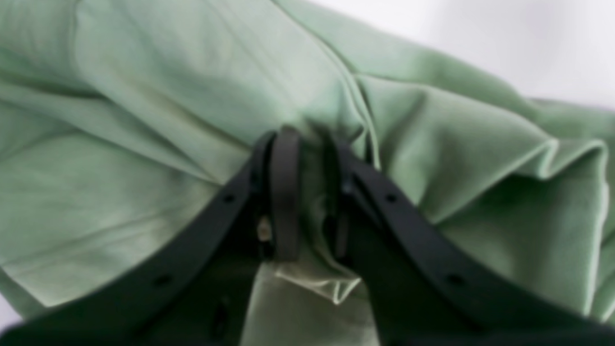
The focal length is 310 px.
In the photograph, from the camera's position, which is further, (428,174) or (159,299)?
(428,174)

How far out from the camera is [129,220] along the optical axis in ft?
0.403

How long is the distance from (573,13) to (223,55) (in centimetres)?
11.7

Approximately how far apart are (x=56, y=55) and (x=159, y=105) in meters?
0.046

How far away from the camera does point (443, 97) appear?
102 millimetres

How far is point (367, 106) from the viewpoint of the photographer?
107 millimetres

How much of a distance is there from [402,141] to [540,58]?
52 mm

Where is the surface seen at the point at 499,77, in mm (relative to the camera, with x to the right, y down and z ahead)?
(64, -32, 102)

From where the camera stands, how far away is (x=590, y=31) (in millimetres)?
96

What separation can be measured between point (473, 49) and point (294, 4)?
6.5 centimetres

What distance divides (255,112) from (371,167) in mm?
46

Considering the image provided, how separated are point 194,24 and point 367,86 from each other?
65 mm

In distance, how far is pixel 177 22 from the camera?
4.31 inches

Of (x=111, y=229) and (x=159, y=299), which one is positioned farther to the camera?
(x=111, y=229)

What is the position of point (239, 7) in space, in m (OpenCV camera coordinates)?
(-0.024, -0.059, 0.109)

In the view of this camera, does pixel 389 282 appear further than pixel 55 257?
No

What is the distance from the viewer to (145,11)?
0.363 feet

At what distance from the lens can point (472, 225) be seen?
11.1 centimetres

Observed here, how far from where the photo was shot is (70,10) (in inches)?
4.54

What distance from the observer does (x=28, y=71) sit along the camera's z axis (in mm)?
125

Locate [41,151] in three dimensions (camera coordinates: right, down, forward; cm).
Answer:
(-10.9, -0.9, 12.6)
